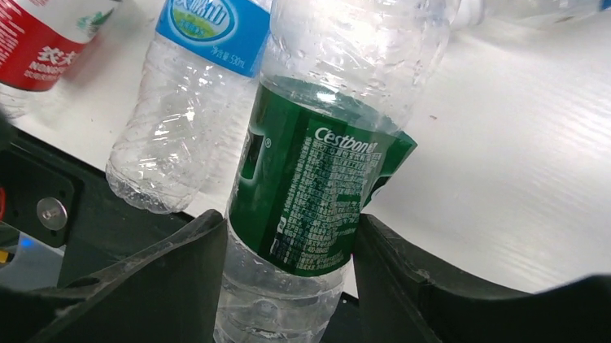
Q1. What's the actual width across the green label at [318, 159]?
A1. 0.047 meters

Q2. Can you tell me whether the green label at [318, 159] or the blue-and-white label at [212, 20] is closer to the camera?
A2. the green label

